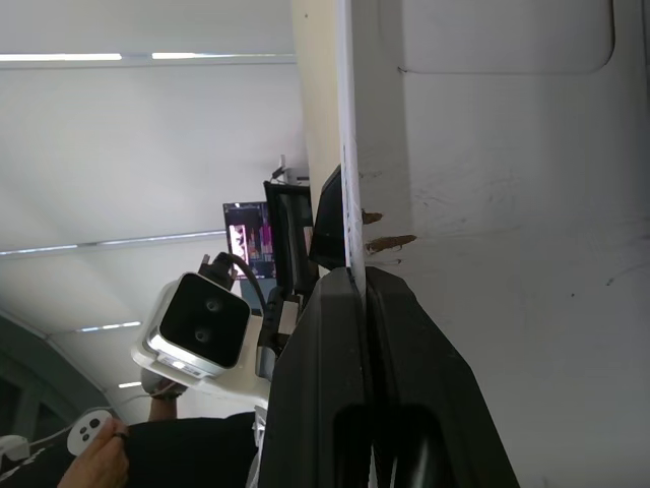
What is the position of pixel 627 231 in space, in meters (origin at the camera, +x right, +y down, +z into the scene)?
(0.097, -0.004, 0.126)

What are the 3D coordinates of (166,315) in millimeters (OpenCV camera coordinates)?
(-75, 35, 194)

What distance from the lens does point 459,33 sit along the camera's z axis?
0.393 feet

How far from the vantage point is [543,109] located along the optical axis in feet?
0.405

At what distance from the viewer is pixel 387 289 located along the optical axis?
0.081 meters

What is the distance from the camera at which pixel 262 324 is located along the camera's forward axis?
0.208m

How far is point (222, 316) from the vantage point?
0.208 metres

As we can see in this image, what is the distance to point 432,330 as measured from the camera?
7.0 cm

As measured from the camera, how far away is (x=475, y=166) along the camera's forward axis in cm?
11.8

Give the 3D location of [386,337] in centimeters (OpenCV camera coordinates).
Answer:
(1.1, 1.6, 6.8)

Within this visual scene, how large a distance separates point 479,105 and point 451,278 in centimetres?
5.2

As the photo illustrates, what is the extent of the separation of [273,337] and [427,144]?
0.440 feet

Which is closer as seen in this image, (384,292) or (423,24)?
(384,292)

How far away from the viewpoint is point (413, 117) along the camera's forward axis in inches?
4.54

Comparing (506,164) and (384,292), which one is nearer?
(384,292)

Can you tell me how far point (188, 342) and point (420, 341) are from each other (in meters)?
0.154

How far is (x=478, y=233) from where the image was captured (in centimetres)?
12.0

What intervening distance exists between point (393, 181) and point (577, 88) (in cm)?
6.8

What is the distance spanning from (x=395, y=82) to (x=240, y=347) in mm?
146

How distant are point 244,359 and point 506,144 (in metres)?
0.159
